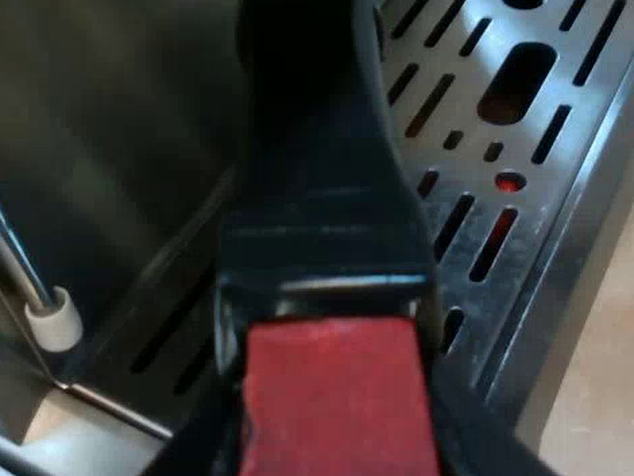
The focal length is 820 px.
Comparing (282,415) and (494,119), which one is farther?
(494,119)

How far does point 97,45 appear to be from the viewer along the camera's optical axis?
21.7 centimetres

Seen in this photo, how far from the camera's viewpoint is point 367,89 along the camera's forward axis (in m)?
0.124

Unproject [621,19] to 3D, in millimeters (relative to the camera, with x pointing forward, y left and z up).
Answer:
(357, -130, 94)

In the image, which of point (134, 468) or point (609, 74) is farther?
point (609, 74)

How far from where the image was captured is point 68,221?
0.227m

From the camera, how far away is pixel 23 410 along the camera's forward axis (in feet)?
0.784

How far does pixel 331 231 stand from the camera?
0.101 metres

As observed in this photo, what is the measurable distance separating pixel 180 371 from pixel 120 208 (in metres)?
0.053

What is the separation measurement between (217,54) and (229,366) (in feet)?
0.626

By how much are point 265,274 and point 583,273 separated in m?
0.204

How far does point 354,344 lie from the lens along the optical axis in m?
0.093

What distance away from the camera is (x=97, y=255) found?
0.243m

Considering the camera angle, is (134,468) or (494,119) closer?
(134,468)

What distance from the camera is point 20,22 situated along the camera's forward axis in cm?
19.0

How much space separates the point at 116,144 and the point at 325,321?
0.158 m

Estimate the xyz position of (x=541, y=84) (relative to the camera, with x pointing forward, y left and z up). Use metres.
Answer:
(0.340, -0.092, 0.063)
